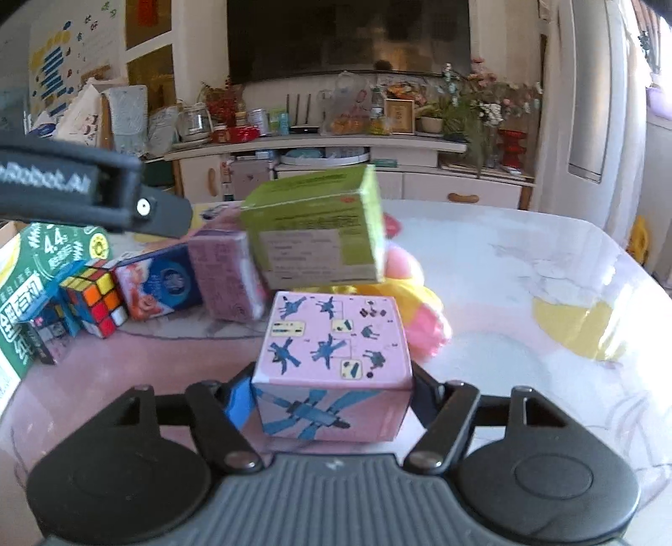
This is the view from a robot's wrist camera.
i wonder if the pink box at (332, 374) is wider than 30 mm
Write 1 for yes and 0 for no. 1
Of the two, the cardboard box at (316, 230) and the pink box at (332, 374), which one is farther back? As for the cardboard box at (316, 230) and the pink box at (332, 374), the farther away is the cardboard box.
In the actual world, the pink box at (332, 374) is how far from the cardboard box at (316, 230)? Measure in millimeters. The segment joining the pink box at (332, 374) and the cardboard box at (316, 230) has a length of 109 mm.
